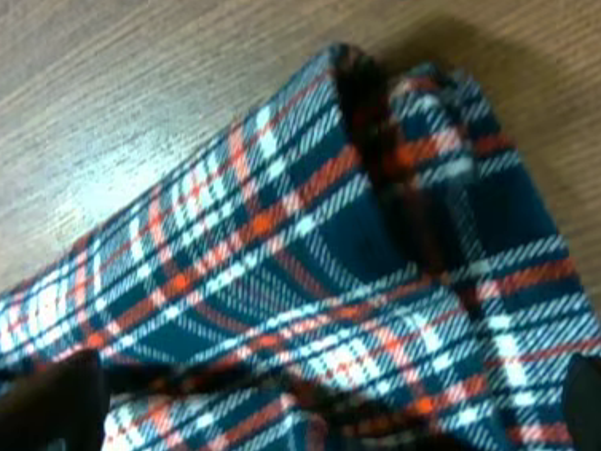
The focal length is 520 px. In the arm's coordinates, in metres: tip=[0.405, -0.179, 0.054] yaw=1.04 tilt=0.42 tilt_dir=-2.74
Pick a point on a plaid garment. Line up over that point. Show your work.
Plaid garment: at (332, 282)
Where the gripper would land: (393, 309)
Offset right in the picture ≈ -0.013 m
Offset up in the picture ≈ 0.007 m
Picture right, in the arm's axes = (cos(yaw), sin(yaw)) = (cos(1.04), sin(1.04)) = (0.506, 0.862)
Picture up, in the arm's axes = (-sin(yaw), cos(yaw)) = (-0.862, 0.506)
Move = offset right · picture right + offset up · picture up = -0.013 · (0.506, 0.862) + 0.007 · (-0.862, 0.506) = (-0.013, -0.008) m
Target = tip + move = (0.405, -0.179) + (-0.013, -0.008) = (0.392, -0.187) m
Distance to move = √((-0.013)² + (-0.008)²) = 0.015 m
Lined up before moving (within 0.02 m)? 0.015 < 0.02, so yes
